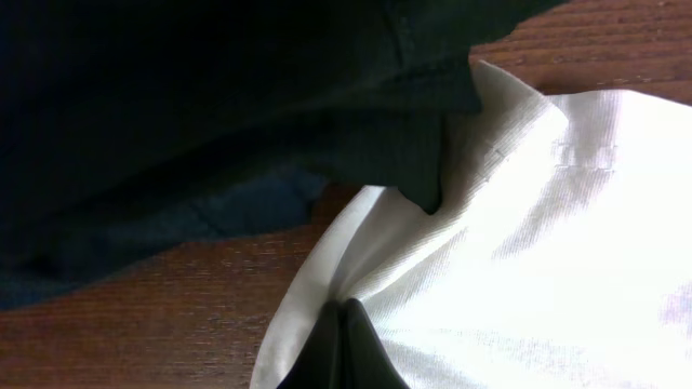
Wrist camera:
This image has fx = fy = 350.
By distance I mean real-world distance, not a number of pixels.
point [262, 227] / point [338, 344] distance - 5 centimeters
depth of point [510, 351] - 10 centimeters
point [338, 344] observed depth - 7 centimeters
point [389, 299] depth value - 10 centimeters
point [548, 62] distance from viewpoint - 11 centimeters
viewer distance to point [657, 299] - 10 centimeters
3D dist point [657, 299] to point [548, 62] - 8 centimeters
